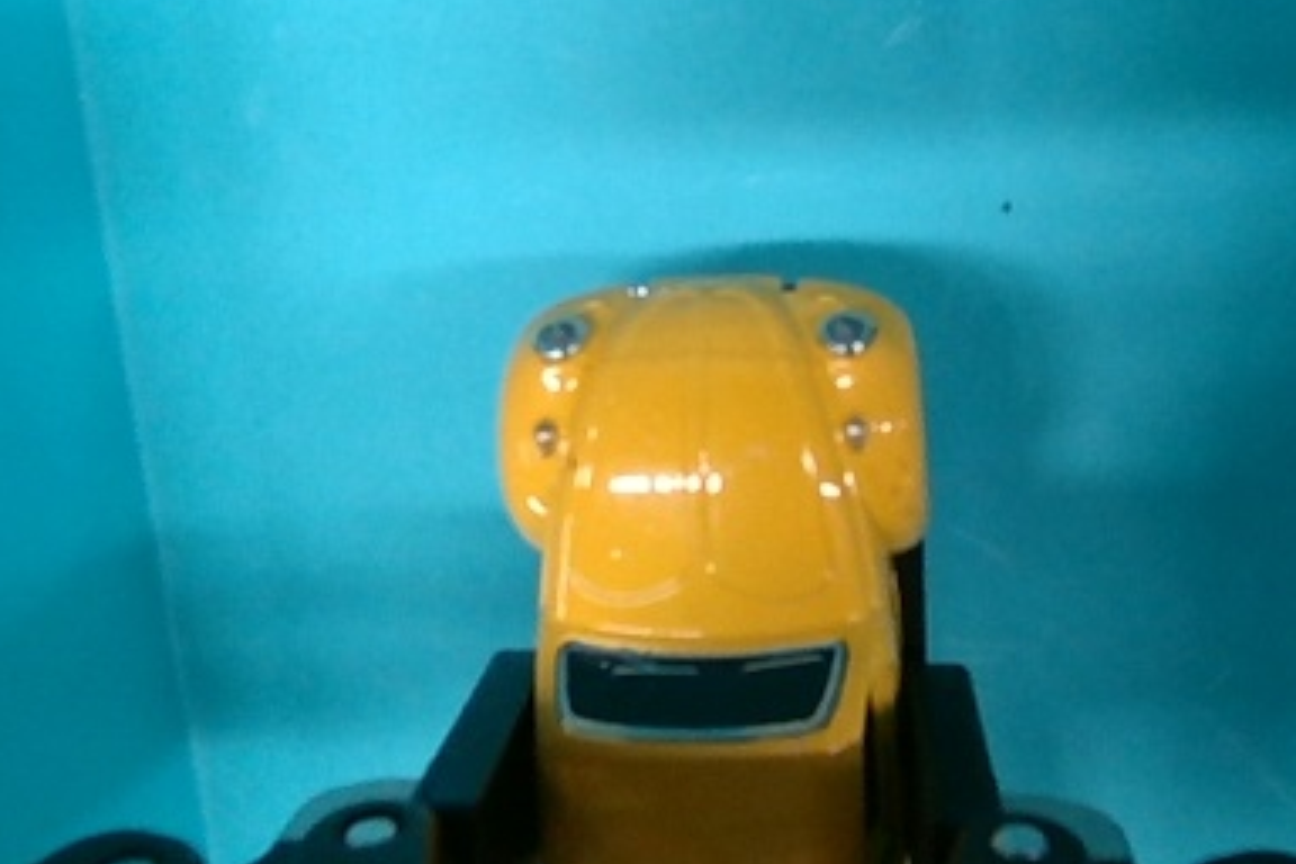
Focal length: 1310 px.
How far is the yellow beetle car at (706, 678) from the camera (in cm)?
13.4
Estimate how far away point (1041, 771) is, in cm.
20.5
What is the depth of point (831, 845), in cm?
13.0
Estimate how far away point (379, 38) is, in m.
0.183
